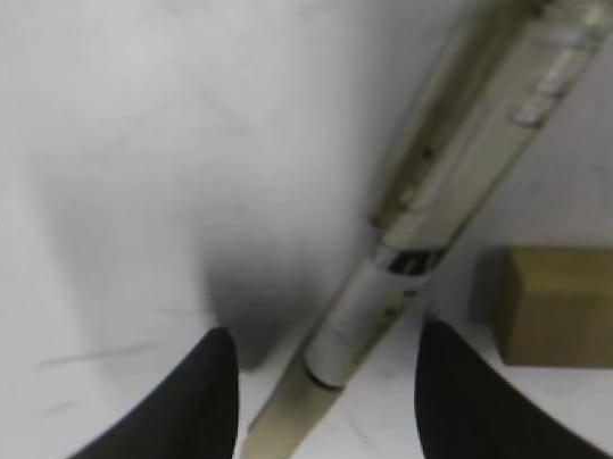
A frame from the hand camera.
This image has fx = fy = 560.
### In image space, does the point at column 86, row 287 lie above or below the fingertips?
above

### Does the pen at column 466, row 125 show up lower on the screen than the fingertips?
no

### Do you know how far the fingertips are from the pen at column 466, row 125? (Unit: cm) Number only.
6.0

